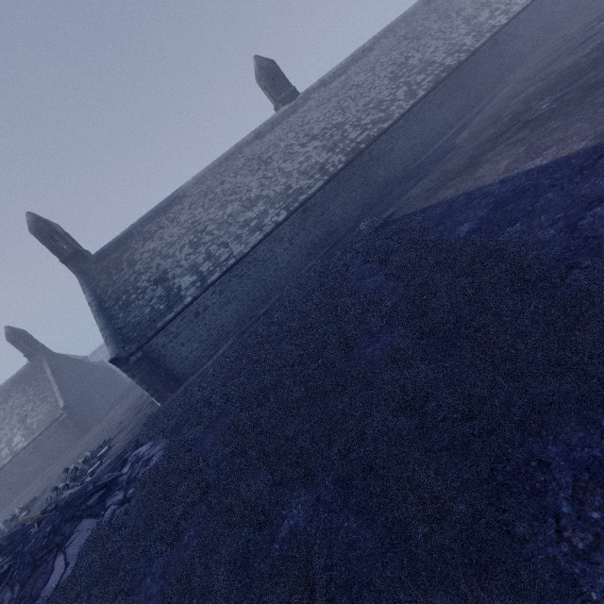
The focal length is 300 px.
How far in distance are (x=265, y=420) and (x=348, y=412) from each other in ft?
6.64

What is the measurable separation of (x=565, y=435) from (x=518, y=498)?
68 centimetres

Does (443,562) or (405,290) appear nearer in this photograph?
(443,562)

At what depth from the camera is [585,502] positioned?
7.15ft

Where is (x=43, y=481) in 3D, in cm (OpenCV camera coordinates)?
(-1955, 1362, 2288)

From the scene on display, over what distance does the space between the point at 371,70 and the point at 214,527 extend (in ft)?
93.3

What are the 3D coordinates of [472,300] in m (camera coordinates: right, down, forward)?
(2.51, -0.02, 4.45)

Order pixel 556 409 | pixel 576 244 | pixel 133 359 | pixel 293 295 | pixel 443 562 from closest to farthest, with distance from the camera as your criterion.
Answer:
1. pixel 443 562
2. pixel 556 409
3. pixel 576 244
4. pixel 293 295
5. pixel 133 359

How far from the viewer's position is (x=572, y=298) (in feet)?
9.87

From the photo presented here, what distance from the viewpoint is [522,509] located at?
7.46 ft

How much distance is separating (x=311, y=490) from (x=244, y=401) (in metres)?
3.30

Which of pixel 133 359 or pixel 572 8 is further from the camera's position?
pixel 572 8

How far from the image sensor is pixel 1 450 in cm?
2742

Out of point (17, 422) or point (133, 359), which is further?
point (17, 422)

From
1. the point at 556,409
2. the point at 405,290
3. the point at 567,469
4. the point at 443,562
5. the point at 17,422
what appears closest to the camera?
the point at 443,562

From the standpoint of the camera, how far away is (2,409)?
29844mm

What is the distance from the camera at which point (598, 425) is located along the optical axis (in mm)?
2475

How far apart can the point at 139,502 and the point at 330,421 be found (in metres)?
5.88

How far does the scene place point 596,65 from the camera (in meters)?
9.73

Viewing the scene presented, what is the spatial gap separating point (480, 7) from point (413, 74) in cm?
918

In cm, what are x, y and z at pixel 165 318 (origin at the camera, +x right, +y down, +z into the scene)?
(-693, 84, 1534)

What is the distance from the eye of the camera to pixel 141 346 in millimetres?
14930

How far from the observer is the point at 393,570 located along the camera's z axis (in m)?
2.29
